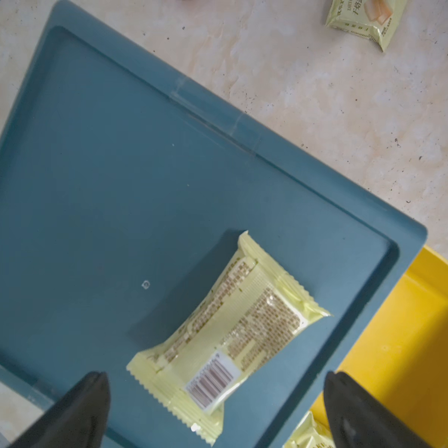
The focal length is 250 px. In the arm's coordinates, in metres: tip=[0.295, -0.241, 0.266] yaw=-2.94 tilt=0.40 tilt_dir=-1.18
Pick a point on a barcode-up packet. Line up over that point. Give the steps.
Barcode-up packet: pixel (256, 310)
Going straight down, the gripper lands at: (211, 349)
Error right in the image ≈ 0.020 m
Error up in the image ≈ 0.017 m
Image right, in the arm's axes = (cos(yaw), sin(yaw)) = (cos(-2.94), sin(-2.94)) = (-0.980, -0.200)
Image up, in the arm's axes = (-sin(yaw), cos(yaw)) = (0.200, -0.980)
Move = error right · image right + error up · image up = 0.020 · (-0.980, -0.200) + 0.017 · (0.200, -0.980) = (-0.016, -0.021) m
New position = tip + move = (0.295, -0.241) + (-0.016, -0.021) = (0.279, -0.262) m
Distance to move = √((-0.016)² + (-0.021)²) = 0.026 m
Lined up before the move (within 0.02 m)? 0.026 ≥ 0.02, so no
